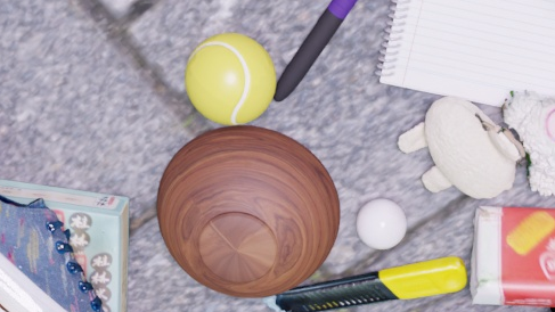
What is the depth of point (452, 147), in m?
0.752
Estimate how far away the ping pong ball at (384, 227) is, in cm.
82.2
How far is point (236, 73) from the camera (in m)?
0.719
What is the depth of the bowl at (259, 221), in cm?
81.4
